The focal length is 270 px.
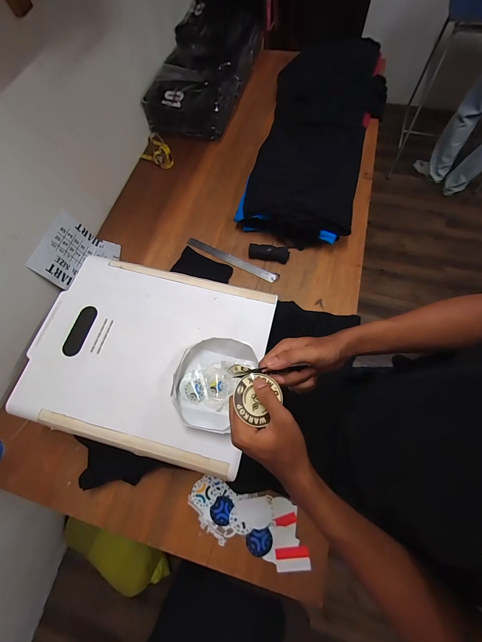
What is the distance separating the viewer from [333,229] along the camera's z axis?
2.656 ft

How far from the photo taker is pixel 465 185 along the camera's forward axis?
1.861 metres

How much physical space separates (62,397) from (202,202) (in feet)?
2.406

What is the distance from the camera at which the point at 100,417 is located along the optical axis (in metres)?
0.545

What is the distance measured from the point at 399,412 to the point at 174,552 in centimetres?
61.4

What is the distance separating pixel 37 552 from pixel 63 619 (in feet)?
1.104

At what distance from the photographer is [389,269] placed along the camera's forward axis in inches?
68.58

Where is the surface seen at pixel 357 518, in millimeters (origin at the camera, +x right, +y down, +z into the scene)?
(142, 241, 327)

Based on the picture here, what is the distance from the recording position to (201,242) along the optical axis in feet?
2.960

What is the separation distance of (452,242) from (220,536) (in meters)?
2.129

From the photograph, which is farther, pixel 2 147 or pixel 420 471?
pixel 2 147

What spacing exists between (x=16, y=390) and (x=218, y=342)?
442mm

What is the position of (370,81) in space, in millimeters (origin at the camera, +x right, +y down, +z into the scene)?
(528, -976, 1090)

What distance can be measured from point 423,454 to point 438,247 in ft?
5.481

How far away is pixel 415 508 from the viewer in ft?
1.864

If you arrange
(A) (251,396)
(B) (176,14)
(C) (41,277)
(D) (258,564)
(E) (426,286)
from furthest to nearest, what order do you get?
(E) (426,286) > (B) (176,14) > (C) (41,277) > (D) (258,564) > (A) (251,396)

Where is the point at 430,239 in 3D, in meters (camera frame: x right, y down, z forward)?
(1.280, -0.549, 1.803)

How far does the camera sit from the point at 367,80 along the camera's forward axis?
1087mm

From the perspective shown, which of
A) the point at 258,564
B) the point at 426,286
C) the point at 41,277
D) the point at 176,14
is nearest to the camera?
the point at 258,564

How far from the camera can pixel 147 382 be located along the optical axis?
57.6cm

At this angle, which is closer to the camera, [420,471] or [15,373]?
[420,471]

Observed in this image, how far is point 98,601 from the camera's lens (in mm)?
1227

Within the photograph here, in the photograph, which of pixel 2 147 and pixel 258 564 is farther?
pixel 2 147
